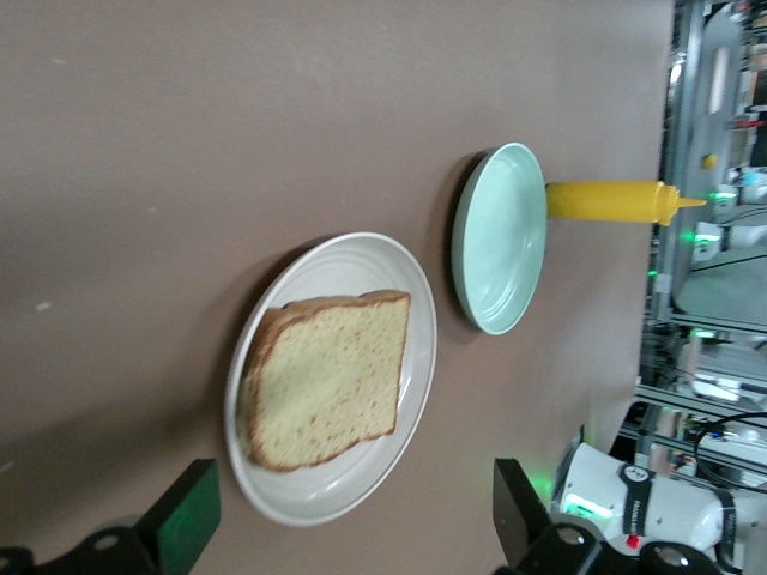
### For a robot that picked up the slice, which way would it carry it to reach the blue plate located at (499, 230), left or right in the frame?
1. left 2. right
2

### What's the vertical direction in the image for the gripper to retreat from the blue plate located at (499, 230)?
1. up 2. down
2

### to bring the slice to the blue plate located at (499, 230), closer to camera or farther from camera?
1. closer 2. farther
2

